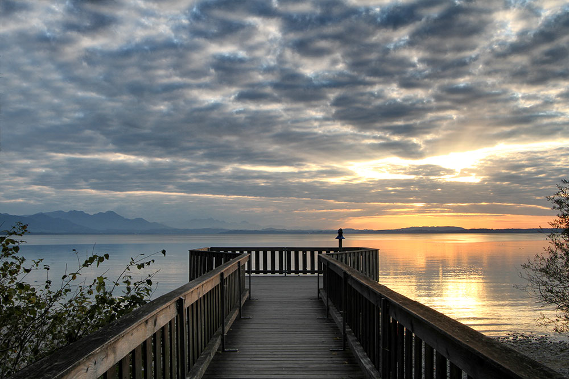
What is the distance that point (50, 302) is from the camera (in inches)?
246

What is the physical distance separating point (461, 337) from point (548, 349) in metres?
15.9

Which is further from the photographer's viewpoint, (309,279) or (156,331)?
(309,279)

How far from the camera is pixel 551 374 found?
5.18 ft

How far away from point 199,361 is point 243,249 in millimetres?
9774

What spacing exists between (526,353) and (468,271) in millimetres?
29664

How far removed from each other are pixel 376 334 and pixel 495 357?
2803 millimetres

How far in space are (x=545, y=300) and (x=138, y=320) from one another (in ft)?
49.6

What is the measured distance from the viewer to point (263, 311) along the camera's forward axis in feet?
31.0

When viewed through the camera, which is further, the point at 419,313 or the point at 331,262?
the point at 331,262

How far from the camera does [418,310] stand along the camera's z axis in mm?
2963

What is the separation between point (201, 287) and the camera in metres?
4.83

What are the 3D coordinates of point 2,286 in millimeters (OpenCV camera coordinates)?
(-3671, 1267, 5738)

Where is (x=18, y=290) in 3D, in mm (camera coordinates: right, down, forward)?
(-3317, 1256, 5496)

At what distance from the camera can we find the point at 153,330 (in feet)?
10.3

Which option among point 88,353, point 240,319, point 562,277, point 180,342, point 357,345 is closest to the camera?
point 88,353

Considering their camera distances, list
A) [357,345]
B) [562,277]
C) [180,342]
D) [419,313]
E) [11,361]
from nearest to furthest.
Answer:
[419,313]
[180,342]
[357,345]
[11,361]
[562,277]

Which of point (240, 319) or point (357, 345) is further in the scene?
point (240, 319)

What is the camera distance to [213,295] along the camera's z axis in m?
6.06

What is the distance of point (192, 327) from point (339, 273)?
2.64 m

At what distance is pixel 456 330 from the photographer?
93.1 inches

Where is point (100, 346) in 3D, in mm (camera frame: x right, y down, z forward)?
(-907, 776, 2178)

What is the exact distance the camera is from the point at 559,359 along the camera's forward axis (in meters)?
13.8
